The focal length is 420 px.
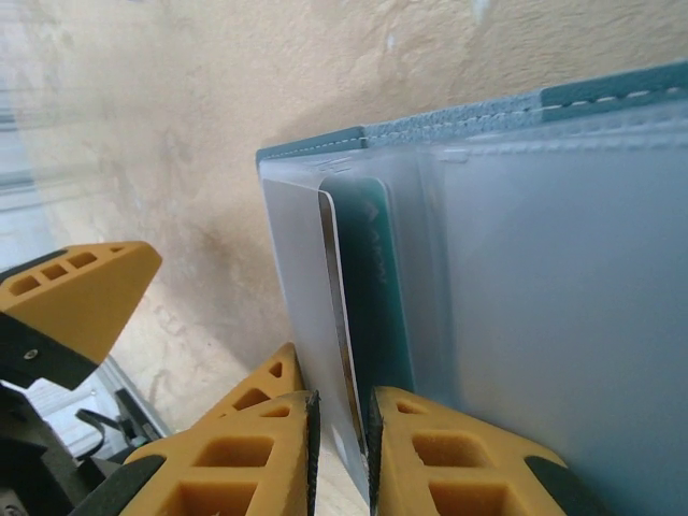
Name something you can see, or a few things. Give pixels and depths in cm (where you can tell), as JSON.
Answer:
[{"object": "teal-green card", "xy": [371, 280], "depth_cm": 10.3}, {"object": "card holder", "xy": [602, 91], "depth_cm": 6.6}, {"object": "pale sheet", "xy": [296, 280]}]

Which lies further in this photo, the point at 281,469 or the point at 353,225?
the point at 353,225

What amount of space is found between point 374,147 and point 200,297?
0.485ft

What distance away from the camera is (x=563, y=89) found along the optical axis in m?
0.070

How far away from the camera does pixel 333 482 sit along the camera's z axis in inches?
6.79

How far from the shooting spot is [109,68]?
0.213 meters

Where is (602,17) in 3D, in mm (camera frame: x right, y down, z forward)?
(40, -36, 64)

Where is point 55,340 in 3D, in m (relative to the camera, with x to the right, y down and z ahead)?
(-0.125, 0.037, 0.183)

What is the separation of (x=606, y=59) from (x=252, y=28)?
9.7cm

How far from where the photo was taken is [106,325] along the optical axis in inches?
7.87

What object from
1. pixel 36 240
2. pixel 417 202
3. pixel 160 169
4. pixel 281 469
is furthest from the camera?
pixel 36 240

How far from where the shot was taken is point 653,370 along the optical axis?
6.4 centimetres

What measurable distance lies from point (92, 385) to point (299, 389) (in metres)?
0.615

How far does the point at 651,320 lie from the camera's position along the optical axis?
63mm

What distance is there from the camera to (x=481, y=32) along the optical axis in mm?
77

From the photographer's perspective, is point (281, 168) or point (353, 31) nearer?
point (353, 31)

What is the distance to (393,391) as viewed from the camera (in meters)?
0.087

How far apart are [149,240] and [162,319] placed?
0.058 metres
